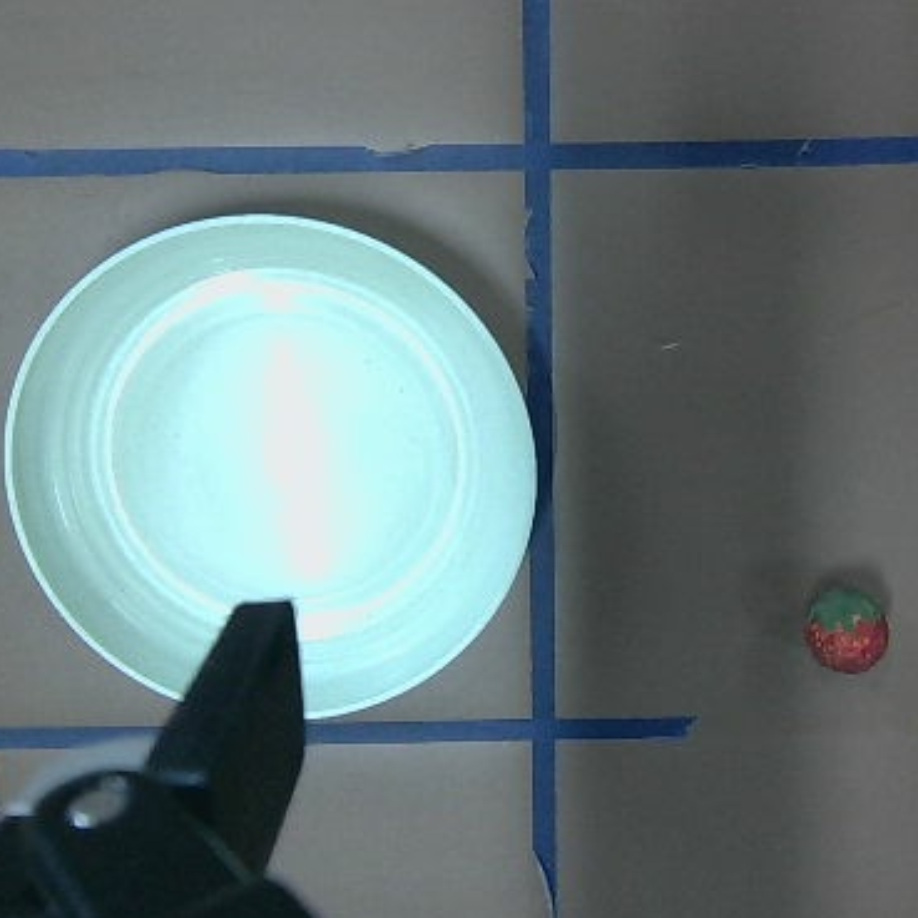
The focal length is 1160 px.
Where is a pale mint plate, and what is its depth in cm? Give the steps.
Pixel: (262, 409)
Edge pixels: (6, 425), (533, 498)
Apparent size = sqrt((533 - 6)^2 + (498 - 425)^2) = 532 px
True size ≈ 19.8 cm
Depth = focal length * true size / apparent size = 1160 * 19.8 / 532 = 43.2 cm
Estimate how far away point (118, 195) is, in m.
0.436
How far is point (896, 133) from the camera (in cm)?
43.4
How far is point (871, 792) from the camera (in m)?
0.492
